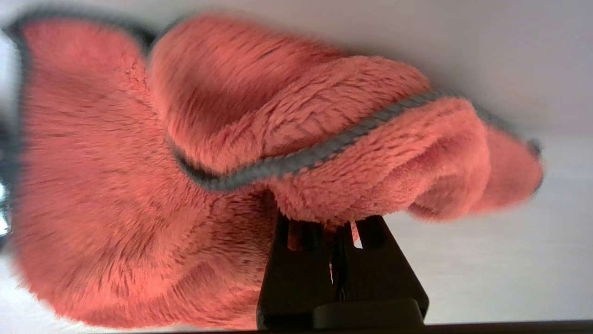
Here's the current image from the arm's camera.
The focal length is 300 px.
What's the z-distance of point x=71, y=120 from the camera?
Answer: Around 12.8 centimeters.
